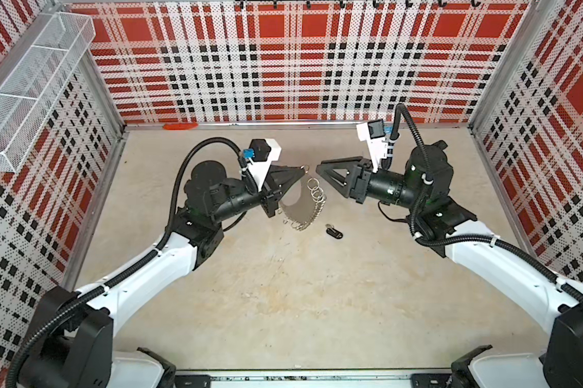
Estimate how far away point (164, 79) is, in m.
1.163
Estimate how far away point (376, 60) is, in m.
1.122
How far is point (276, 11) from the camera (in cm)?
99.0
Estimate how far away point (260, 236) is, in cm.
98.1
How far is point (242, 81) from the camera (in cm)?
117.9
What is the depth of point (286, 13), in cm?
99.3
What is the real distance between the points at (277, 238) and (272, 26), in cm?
56.9
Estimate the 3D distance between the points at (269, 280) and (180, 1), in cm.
73.6
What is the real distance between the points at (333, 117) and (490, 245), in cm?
82.0
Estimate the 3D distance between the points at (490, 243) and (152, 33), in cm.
94.8
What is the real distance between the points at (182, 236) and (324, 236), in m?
0.474
